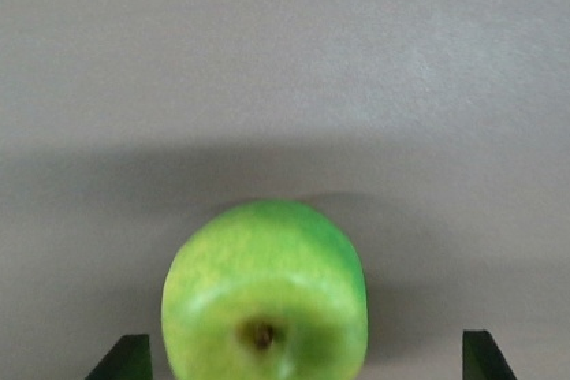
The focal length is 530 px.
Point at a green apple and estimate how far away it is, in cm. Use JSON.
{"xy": [264, 291], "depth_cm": 17.4}
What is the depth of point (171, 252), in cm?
24.0
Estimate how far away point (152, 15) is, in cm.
23.2
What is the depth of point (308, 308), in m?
0.177
